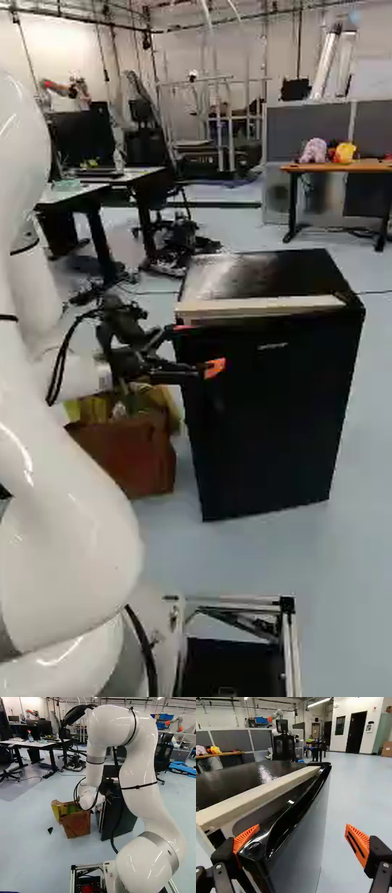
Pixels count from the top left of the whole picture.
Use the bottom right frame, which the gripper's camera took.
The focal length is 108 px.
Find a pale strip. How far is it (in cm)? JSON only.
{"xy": [257, 799], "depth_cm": 22.5}
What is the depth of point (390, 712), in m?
4.649
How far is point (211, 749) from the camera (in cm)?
204.8
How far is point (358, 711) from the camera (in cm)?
525.3
